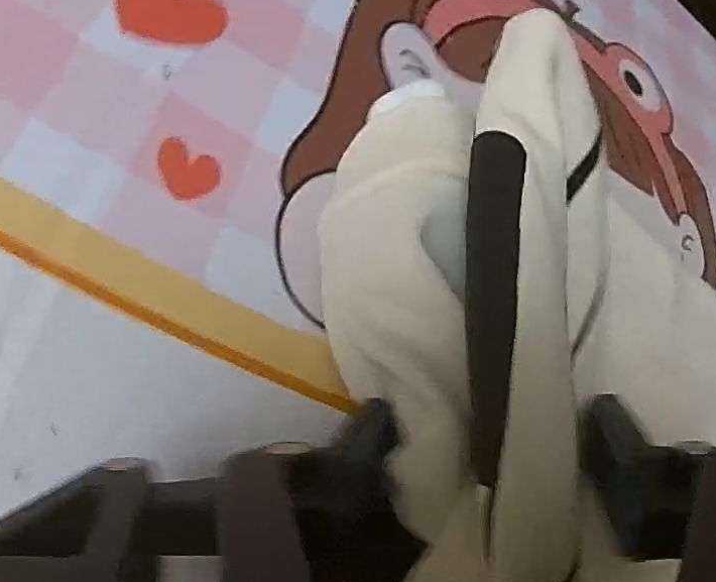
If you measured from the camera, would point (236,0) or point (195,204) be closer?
Point (195,204)
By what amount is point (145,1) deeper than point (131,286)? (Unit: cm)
About 2.7 centimetres
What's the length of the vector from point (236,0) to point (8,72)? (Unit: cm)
About 7.3 centimetres
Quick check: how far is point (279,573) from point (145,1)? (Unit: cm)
About 15.4 centimetres
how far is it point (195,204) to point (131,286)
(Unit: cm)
About 2.7 centimetres
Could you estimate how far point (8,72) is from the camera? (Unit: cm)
About 15.2 centimetres
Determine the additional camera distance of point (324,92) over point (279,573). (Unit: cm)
About 13.0 centimetres
